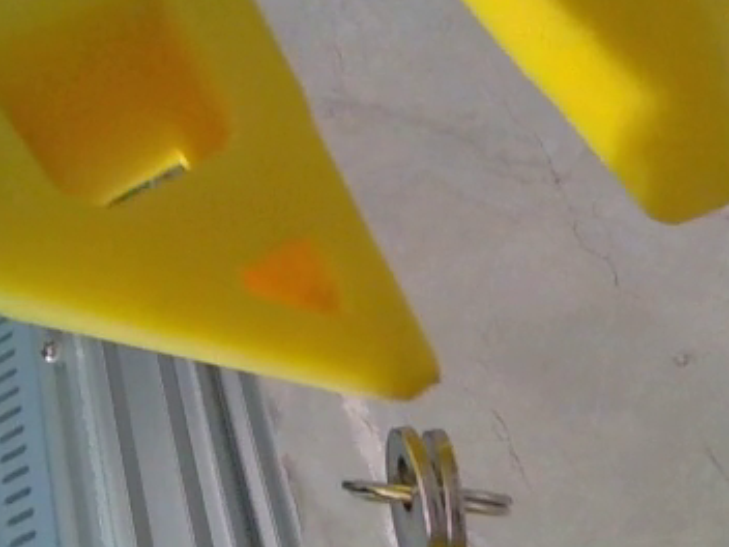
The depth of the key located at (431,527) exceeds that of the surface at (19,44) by two centimetres.
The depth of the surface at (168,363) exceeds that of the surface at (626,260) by eight centimetres.
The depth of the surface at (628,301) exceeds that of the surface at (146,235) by twenty-four centimetres.
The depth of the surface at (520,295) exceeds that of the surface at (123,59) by twenty-six centimetres.
